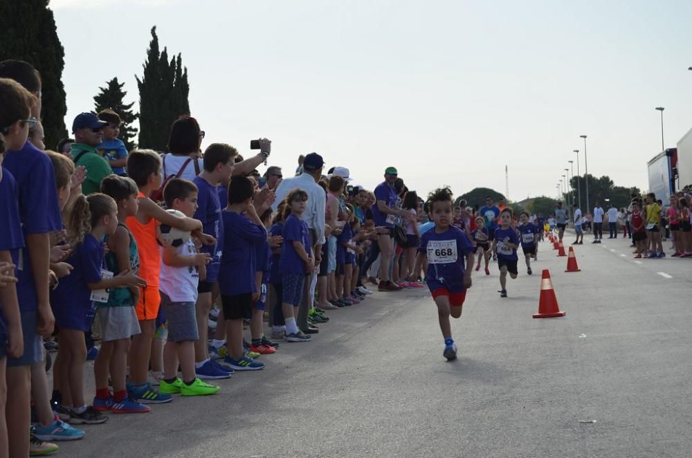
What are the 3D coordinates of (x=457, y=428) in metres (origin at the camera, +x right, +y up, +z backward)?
(0.69, -1.23, -5.95)

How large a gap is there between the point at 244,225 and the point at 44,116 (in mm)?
19333

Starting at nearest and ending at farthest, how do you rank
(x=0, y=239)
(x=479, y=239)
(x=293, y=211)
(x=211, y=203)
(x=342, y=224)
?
(x=0, y=239)
(x=211, y=203)
(x=293, y=211)
(x=342, y=224)
(x=479, y=239)

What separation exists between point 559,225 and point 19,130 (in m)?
44.0

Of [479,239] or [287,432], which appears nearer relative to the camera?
[287,432]

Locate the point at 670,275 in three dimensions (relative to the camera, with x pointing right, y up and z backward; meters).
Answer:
(6.64, -0.94, -19.77)

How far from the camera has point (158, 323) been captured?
8.17 meters

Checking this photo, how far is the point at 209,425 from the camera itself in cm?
655

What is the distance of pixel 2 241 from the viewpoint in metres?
4.46

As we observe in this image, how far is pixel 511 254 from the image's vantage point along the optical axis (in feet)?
57.3

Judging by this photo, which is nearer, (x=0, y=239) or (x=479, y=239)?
(x=0, y=239)

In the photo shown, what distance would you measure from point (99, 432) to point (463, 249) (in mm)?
4721

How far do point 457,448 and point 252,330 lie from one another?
5.27 meters

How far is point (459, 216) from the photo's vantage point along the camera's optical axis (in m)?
26.2

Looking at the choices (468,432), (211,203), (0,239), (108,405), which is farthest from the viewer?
(211,203)

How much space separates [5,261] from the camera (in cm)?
448

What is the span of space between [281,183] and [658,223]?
19021mm

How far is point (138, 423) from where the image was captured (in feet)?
22.1

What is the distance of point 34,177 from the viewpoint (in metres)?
4.82

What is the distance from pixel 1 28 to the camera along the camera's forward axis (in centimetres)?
2652

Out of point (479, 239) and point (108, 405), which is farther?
point (479, 239)

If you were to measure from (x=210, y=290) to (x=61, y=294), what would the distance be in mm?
2131

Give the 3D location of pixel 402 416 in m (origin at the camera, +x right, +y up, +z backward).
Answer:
(0.38, -1.25, -6.42)
